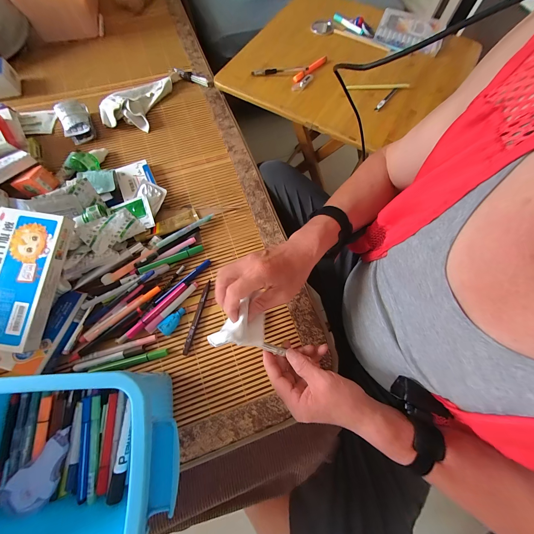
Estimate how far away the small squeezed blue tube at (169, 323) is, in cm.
40.8
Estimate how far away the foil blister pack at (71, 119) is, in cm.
55.7
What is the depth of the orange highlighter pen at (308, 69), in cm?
62.0
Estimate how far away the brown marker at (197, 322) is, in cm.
41.4
